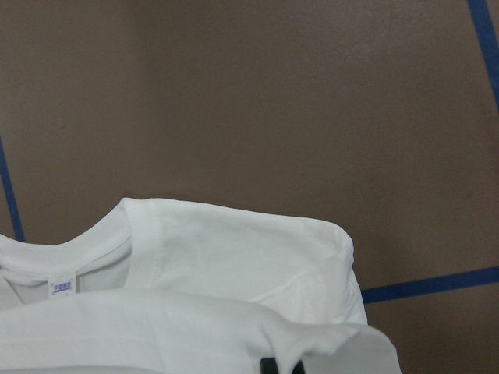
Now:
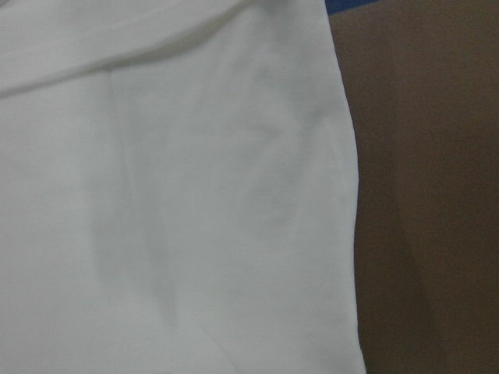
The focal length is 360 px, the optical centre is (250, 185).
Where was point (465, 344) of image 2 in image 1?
out of view
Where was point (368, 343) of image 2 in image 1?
out of view
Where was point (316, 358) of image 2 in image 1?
out of view
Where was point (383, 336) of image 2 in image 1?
out of view
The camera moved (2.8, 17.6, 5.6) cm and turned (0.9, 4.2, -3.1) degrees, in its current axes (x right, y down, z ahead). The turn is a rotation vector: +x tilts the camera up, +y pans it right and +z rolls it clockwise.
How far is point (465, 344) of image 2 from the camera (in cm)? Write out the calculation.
Same point in image 1: out of view, so can't triangulate
Estimated depth ≈ 18.0 cm
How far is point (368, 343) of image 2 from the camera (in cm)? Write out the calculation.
Same point in image 1: out of view, so can't triangulate
Estimated depth ≈ 18.8 cm
